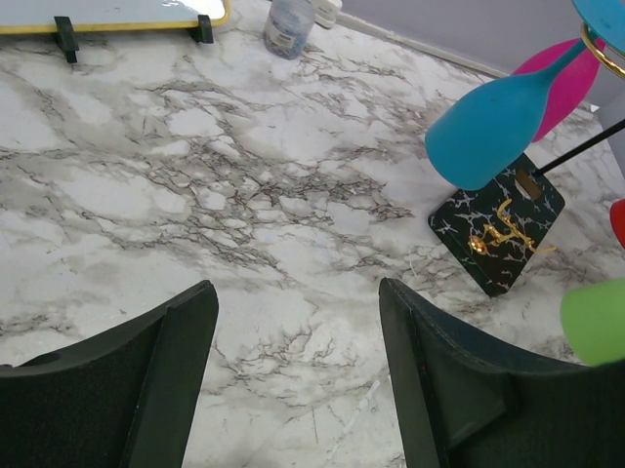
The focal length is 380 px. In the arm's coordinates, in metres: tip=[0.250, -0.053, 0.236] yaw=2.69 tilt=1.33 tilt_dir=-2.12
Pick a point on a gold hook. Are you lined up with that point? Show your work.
Gold hook: at (479, 244)
Going straight down, the gripper lands at: (210, 361)
Offset right in the picture ≈ 0.325 m
Offset up in the picture ≈ 0.157 m
Picture right, in the arm's axes = (cos(yaw), sin(yaw)) = (cos(2.69), sin(2.69)) = (-0.900, 0.436)
Picture up, in the arm's axes = (-sin(yaw), cos(yaw)) = (-0.436, -0.900)
Move = offset right × picture right + offset up × picture up = 0.325 × (-0.900, 0.436) + 0.157 × (-0.436, -0.900) = (-0.361, 0.000) m
Goal = tip + move = (0.250, -0.053) + (-0.361, 0.000) = (-0.111, -0.053) m
Distance to move = √((-0.361)² + 0.000²) = 0.361 m
Lined up (within 0.02 m)? 0.361 ≥ 0.02, so no
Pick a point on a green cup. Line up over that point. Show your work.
Green cup: at (593, 309)
Going straight down, the gripper lands at: (210, 361)
Offset right in the picture ≈ 0.305 m
Offset up in the picture ≈ 0.036 m
Picture right, in the arm's axes = (cos(yaw), sin(yaw)) = (cos(2.69), sin(2.69)) = (-0.900, 0.436)
Picture up, in the arm's axes = (-sin(yaw), cos(yaw)) = (-0.436, -0.900)
Move = offset right × picture right + offset up × picture up = 0.305 × (-0.900, 0.436) + 0.036 × (-0.436, -0.900) = (-0.290, 0.101) m
Goal = tip + move = (0.250, -0.053) + (-0.290, 0.101) = (-0.040, 0.048) m
Distance to move = √((-0.290)² + 0.101²) = 0.307 m
Lined up to begin with (within 0.02 m)? 0.307 ≥ 0.02, so no
